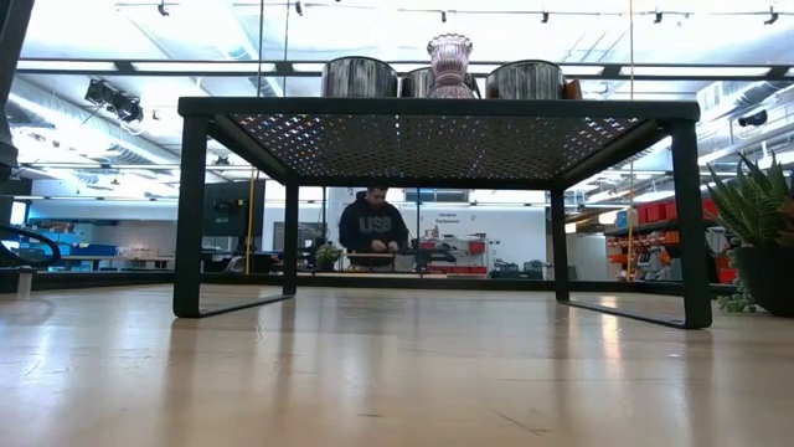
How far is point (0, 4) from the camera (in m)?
0.394
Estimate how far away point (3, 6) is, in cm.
39.4
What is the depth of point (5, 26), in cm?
39.6
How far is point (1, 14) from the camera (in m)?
0.394
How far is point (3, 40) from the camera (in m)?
0.396
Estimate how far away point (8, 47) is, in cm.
40.5
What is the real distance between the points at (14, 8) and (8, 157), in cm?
14.8
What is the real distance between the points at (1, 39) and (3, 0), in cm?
3.8
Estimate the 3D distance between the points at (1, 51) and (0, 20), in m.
0.029
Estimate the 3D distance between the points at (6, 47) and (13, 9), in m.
0.038
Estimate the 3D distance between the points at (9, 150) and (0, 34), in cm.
11.2
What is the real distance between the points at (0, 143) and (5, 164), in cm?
2.2
